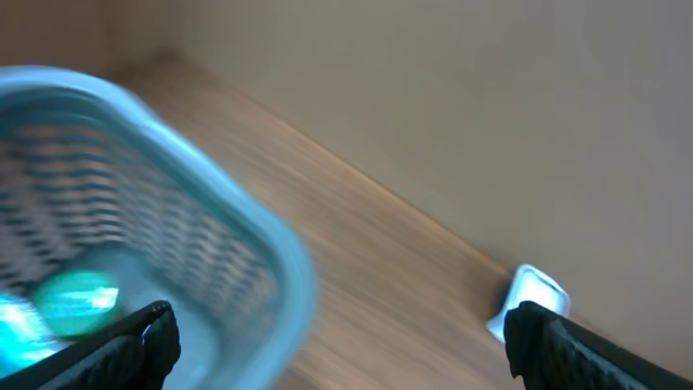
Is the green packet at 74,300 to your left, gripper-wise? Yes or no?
yes
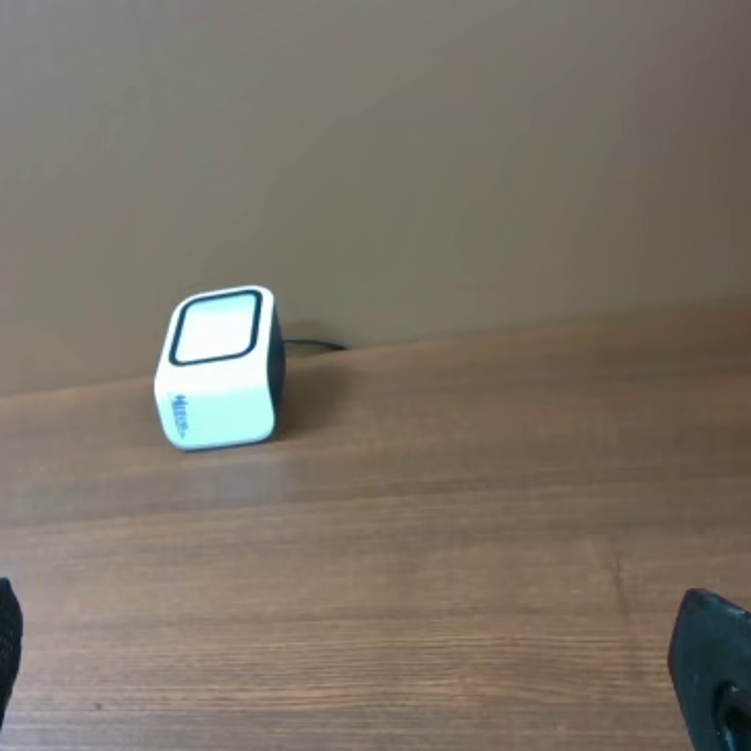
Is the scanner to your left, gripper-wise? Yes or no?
yes
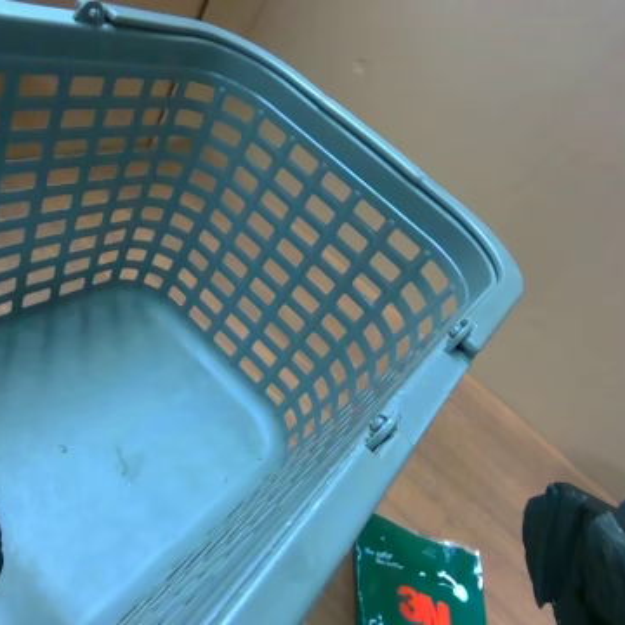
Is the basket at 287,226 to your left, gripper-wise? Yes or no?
no
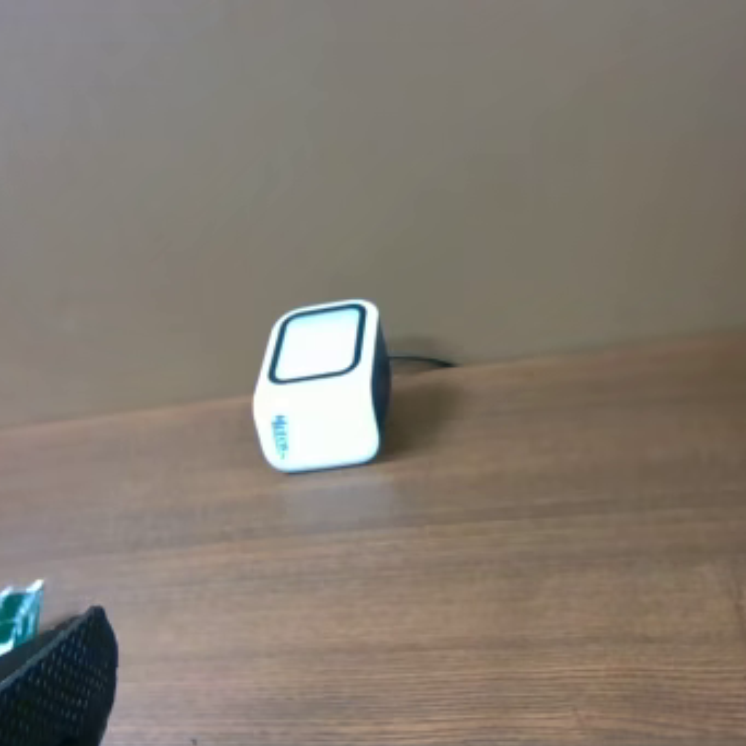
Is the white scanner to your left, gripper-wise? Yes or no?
yes
